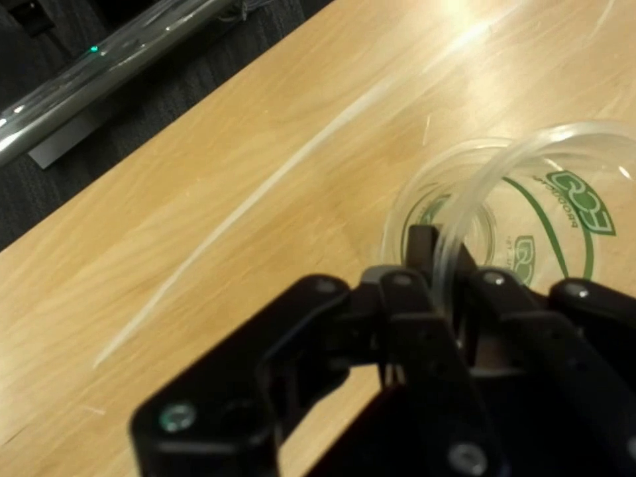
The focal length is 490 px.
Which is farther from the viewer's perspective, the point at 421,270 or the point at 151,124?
the point at 151,124

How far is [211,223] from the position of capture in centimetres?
27.3

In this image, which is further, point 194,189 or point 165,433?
point 194,189

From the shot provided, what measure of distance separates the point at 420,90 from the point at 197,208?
0.15 metres

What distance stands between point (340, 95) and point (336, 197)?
0.199ft

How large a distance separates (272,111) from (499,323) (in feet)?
0.69

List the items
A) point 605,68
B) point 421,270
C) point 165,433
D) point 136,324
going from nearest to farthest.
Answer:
point 165,433 → point 421,270 → point 136,324 → point 605,68

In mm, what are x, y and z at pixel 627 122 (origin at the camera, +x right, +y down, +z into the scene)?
(209, -78, 315)

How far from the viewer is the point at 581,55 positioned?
0.31 meters

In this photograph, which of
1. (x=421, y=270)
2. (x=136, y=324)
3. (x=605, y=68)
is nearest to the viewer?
(x=421, y=270)

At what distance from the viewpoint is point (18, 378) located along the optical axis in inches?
10.11

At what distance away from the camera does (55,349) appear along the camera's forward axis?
260mm

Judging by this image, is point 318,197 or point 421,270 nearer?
point 421,270

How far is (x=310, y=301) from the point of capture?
0.12 m

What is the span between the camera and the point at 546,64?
1.009 feet

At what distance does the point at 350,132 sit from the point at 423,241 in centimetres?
14.6

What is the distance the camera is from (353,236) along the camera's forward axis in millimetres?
285

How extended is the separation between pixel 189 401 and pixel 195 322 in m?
0.19

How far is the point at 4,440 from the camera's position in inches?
10.03

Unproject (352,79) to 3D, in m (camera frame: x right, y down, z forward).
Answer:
(0.020, -0.095, 0.288)

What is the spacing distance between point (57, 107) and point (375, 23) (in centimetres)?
19.9

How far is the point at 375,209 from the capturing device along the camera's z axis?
0.942 feet

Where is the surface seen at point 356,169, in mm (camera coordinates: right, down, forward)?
(23, -41, 286)
